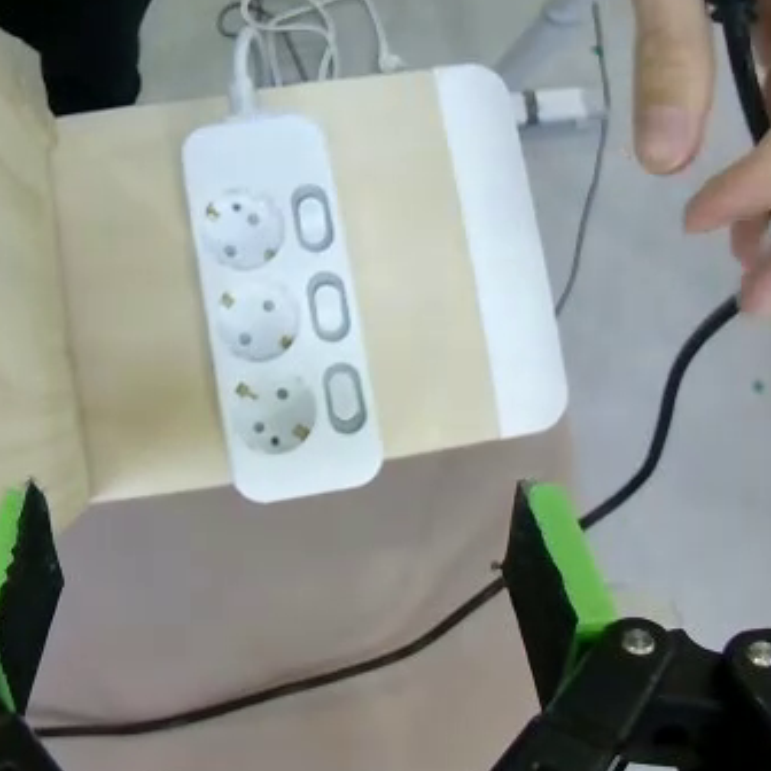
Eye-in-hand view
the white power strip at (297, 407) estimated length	17.7 cm
